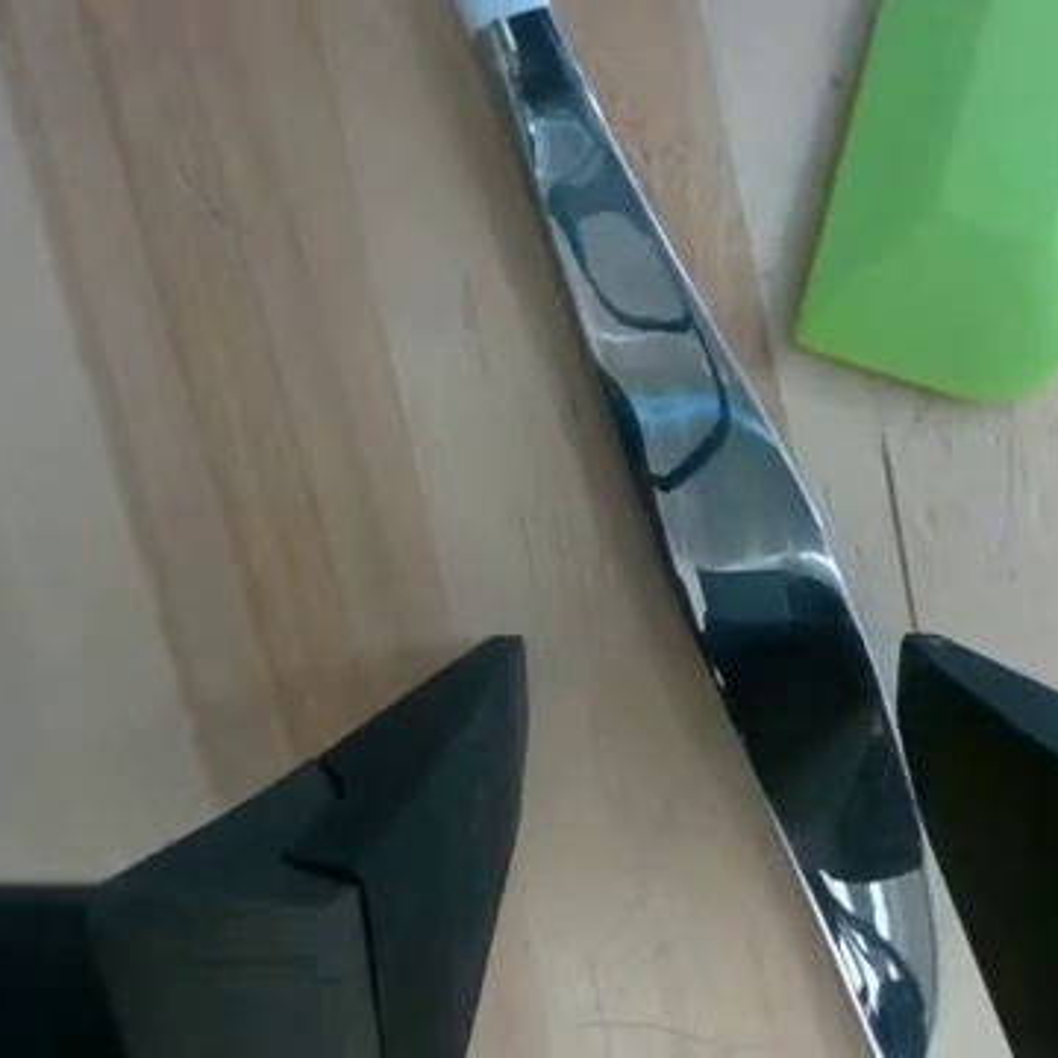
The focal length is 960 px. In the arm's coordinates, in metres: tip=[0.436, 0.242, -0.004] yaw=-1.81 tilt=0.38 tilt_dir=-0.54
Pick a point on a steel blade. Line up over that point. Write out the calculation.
Steel blade: pixel (677, 442)
Spot straight below the gripper: (738, 688)
Gap right in the picture ≈ -0.007 m
Gap up in the picture ≈ 0.028 m
Picture right, in the arm's axes = (cos(yaw), sin(yaw)) = (cos(-1.81), sin(-1.81)) = (-0.237, -0.972)
Picture up, in the arm's axes = (-sin(yaw), cos(yaw)) = (0.972, -0.237)
Move = gap right × picture right + gap up × picture up = -0.007 × (-0.237, -0.972) + 0.028 × (0.972, -0.237) = (0.029, 0.000) m
New position = tip + move = (0.436, 0.242) + (0.029, 0.000) = (0.465, 0.242) m
Distance to move = √(0.029² + 0.000²) = 0.029 m
Lined up before the move (within 0.02 m)? 0.029 ≥ 0.02, so no
